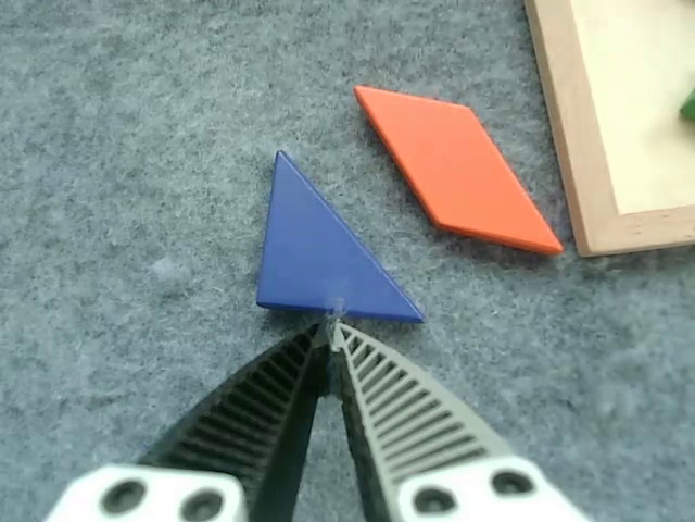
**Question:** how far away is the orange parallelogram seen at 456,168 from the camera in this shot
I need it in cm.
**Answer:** 13.4 cm

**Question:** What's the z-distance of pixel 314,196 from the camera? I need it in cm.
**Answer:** 13.7 cm

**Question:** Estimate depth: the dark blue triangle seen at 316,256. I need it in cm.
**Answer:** 13.4 cm

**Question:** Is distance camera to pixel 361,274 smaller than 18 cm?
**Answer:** Yes

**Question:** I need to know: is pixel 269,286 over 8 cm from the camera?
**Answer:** Yes

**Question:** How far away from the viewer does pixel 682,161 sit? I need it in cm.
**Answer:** 13.5 cm

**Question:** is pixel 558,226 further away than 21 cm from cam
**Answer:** No

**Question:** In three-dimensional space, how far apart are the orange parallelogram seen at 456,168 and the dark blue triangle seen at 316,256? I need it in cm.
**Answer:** 4.5 cm

